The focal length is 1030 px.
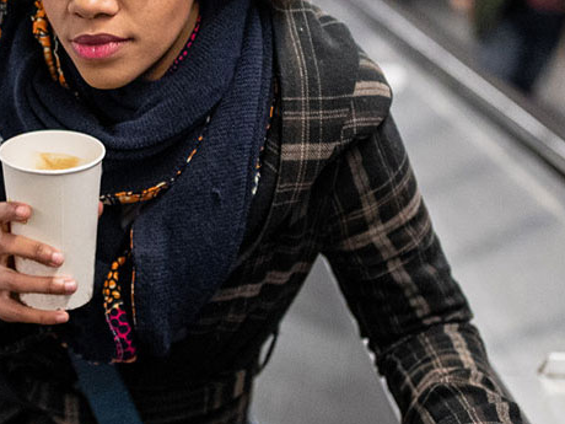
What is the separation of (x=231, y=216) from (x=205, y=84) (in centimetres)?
16

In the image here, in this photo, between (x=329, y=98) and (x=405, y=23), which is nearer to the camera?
(x=329, y=98)

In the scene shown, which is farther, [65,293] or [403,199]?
[403,199]

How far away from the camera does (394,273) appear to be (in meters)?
1.34

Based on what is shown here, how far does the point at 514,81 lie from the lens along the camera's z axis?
5.45m

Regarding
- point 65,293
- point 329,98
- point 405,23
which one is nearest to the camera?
point 65,293

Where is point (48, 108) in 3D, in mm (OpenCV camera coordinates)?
(-279, -123, 1213)

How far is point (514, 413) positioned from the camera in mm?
1272

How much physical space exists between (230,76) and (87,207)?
0.27 m

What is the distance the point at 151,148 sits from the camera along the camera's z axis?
1.17 m

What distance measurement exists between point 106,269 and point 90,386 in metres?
0.21

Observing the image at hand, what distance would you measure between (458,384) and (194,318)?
1.01 feet

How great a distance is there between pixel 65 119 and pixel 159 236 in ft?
0.60

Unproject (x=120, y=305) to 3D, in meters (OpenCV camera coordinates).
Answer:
(-0.19, 0.11, 1.20)

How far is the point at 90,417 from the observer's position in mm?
1386

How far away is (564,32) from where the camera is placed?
536 centimetres

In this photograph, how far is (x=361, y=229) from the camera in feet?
4.33

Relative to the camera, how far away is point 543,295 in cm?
237

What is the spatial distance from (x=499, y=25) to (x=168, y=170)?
174 inches

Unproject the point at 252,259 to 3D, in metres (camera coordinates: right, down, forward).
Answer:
(-0.04, 0.06, 1.30)

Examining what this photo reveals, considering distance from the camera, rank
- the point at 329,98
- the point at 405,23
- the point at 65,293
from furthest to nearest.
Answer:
1. the point at 405,23
2. the point at 329,98
3. the point at 65,293

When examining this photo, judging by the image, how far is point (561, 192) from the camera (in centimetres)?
286
